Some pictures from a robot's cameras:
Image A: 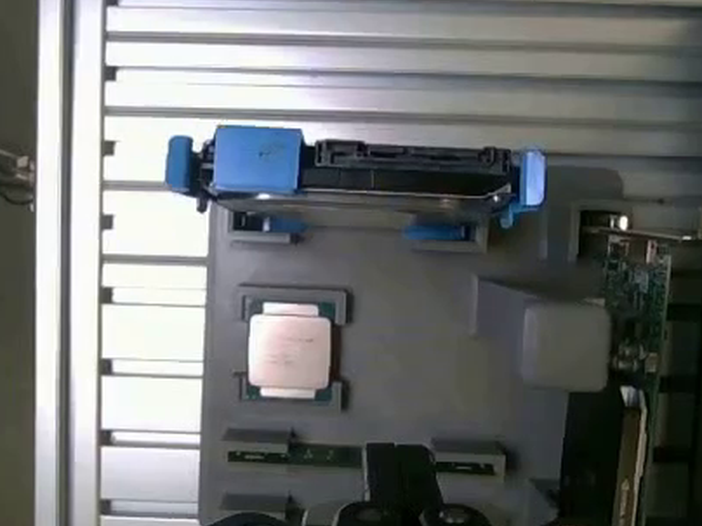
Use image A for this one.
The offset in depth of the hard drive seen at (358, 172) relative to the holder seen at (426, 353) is -0.15 m.
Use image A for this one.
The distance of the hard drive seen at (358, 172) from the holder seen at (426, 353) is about 0.17 m.
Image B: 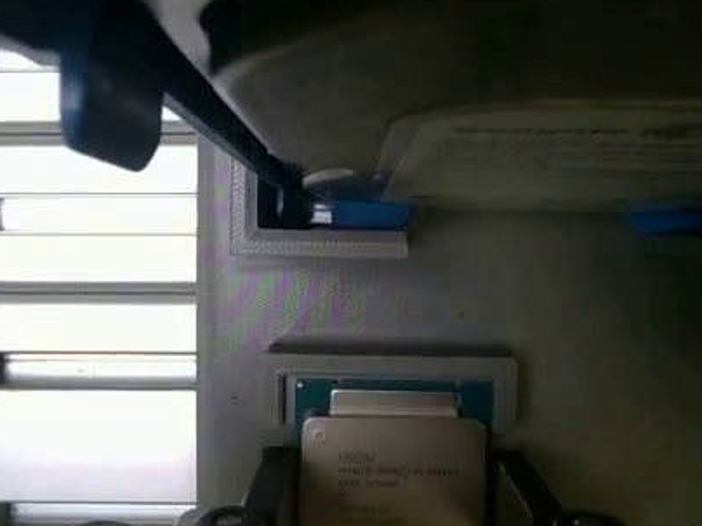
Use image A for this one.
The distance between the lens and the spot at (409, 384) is 0.36 m.
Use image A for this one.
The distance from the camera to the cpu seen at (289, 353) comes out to 0.35 m.
